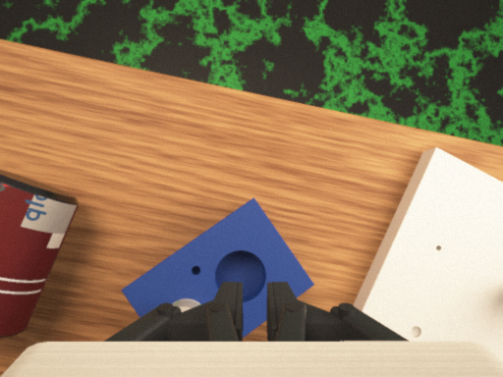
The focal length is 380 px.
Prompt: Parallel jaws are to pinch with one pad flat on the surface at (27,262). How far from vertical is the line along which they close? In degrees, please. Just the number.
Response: 54

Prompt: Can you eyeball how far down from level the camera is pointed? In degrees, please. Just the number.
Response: 83

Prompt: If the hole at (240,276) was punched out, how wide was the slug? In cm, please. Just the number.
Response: 4

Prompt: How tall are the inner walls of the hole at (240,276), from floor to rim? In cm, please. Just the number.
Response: 2

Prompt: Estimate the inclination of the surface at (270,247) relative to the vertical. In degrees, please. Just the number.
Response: 90

